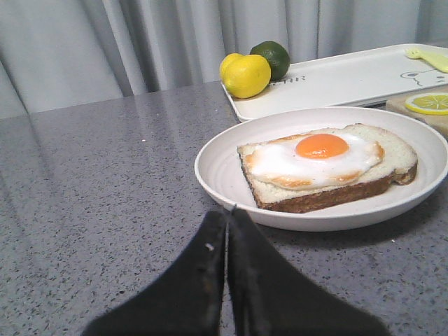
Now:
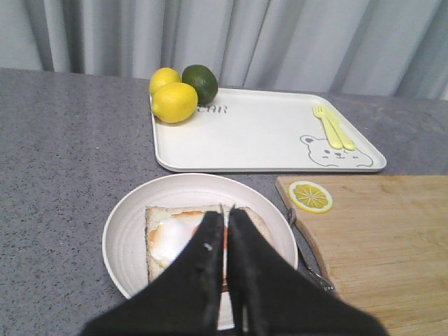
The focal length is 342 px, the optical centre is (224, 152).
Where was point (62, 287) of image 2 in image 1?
[161, 226]
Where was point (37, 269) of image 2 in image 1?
[134, 216]
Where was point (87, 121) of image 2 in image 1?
[167, 115]
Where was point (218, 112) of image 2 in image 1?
[296, 81]
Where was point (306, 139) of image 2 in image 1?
[408, 75]
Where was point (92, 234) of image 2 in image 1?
[186, 183]
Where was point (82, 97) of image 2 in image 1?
[160, 103]
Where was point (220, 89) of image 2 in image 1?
[292, 64]
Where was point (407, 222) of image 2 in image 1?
out of view
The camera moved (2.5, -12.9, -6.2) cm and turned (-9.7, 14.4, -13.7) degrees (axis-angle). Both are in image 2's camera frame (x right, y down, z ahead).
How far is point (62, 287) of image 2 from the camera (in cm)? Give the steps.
Same point in image 1: (161, 226)
Lens distortion: small
Corrected for the turn = (161, 226) rotated by (9.7, -14.4, 13.7) degrees = (58, 142)
Parallax in y = 142 - 287 = -145 px
Pixels from centre = 142 - 152 = -10 px
Depth = (focal length * move down - pixels from centre * move ahead) / parallax = (342 * (-12.9) - (-10) * (-6.2)) / (-145) = (-4411.8 - 62) / (-145) = -4473.8 / (-145) = 30.9 cm
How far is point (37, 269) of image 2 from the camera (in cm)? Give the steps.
Same point in image 1: (134, 216)
Lens distortion: small
Corrected for the turn = (134, 216) rotated by (9.7, -14.4, 13.7) degrees = (29, 125)
Parallax in y = 125 - 269 = -144 px
Pixels from centre = 125 - 152 = -27 px
Depth = (focal length * move down - pixels from centre * move ahead) / parallax = (342 * (-12.9) - (-27) * (-6.2)) / (-144) = (-4411.8 - 167.4) / (-144) = -4579.2 / (-144) = 31.8 cm
